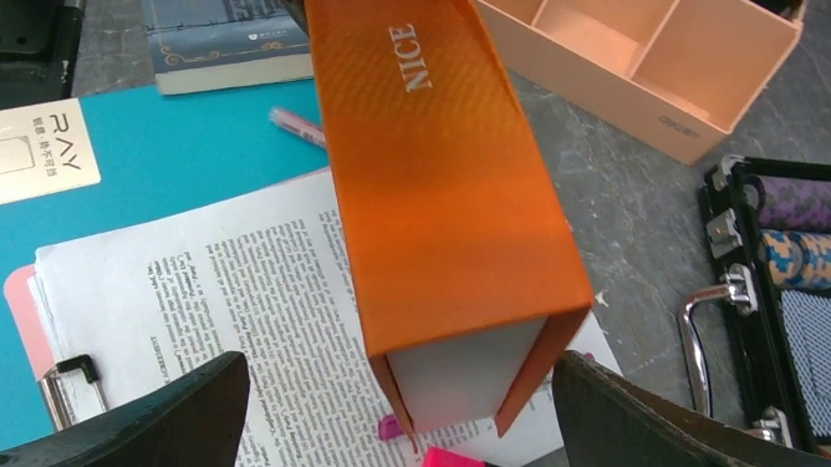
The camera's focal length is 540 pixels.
Prompt: Tell me the along-axis distance from the gripper's tips to the poker chip case @ (820, 231).
Response: 0.197 metres.

Prompt: How far are the gripper fingertips from the orange book @ (475, 298)?
Response: Something like 0.059 metres.

Prompt: With respect to the gripper, is the poker chip case @ (820, 231) located on the left or on the right?
Response: right

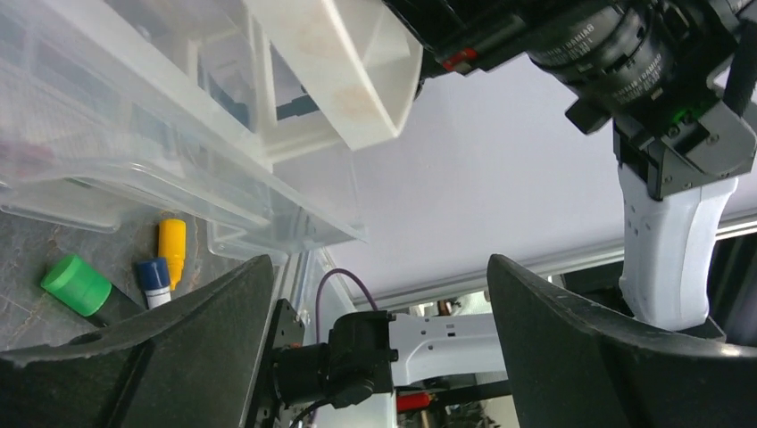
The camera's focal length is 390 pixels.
Prompt: Tell me the along-axis distance from the gripper's tips to the yellow cap @ (171, 231).
Response: 0.119 metres.

Prompt: With respect to the gripper, is the yellow cap @ (171, 231) located on the left or on the right?
Response: left

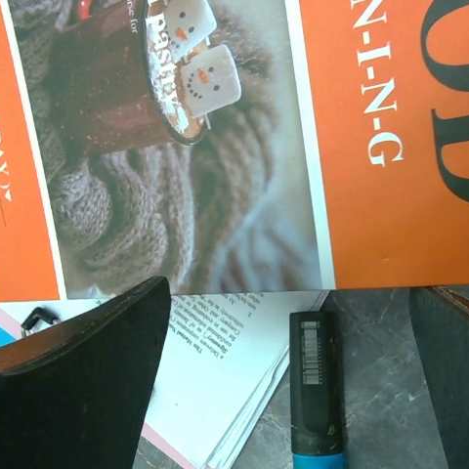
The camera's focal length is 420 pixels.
Prompt: Tell me the along-axis distance from the gripper's tips to the orange Good Morning book @ (247, 146).
Response: 0.037 metres.

Prompt: With respect to the gripper, is the orange Good Morning book @ (247, 146) located on the left or on the right?
Response: left

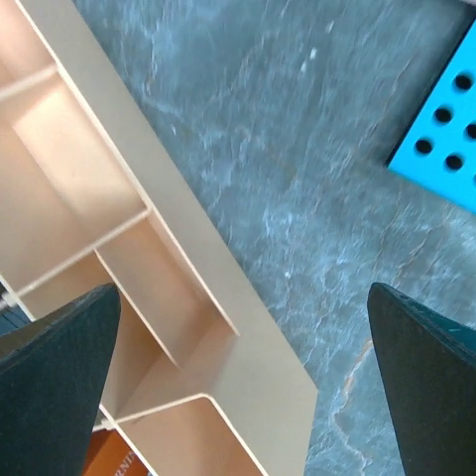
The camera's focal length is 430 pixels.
Prompt: With respect to the gripper, is the orange book @ (103, 451) located on the left or on the right?
Response: left

